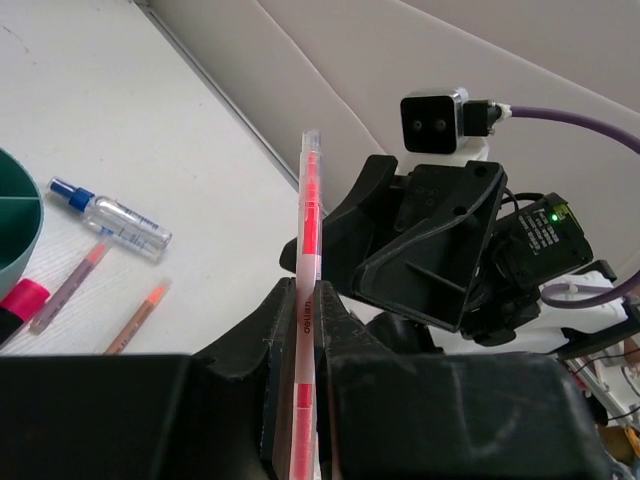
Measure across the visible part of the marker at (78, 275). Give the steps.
Real size ≈ 12.1 cm
Edge pixels: (32, 332), (109, 238)
Size in the image = √((109 - 32)² + (332 - 238)²) = 122 px
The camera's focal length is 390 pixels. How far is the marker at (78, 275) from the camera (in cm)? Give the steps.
Depth = focal length · real size / size in the image = 390 · 12.1 / 122 = 38.7 cm
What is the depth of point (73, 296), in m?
0.371
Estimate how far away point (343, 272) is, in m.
0.238
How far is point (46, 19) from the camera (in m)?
0.539
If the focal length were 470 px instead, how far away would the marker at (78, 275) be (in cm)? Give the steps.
Depth = focal length · real size / size in the image = 470 · 12.1 / 122 = 46.6 cm
